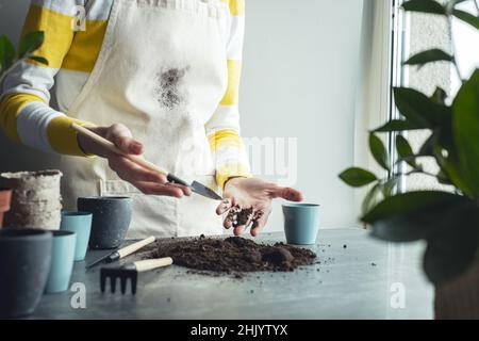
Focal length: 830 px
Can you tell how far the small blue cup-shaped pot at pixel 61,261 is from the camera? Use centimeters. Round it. 101 centimeters
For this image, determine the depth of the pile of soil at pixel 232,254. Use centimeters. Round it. 119 centimeters
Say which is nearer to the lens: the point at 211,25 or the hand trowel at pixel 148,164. The hand trowel at pixel 148,164
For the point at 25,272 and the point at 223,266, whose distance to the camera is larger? The point at 223,266
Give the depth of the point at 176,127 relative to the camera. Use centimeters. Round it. 153 centimeters
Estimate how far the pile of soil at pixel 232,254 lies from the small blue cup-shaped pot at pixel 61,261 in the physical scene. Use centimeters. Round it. 27 centimeters
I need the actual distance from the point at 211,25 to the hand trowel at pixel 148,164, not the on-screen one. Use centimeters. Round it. 41 centimeters
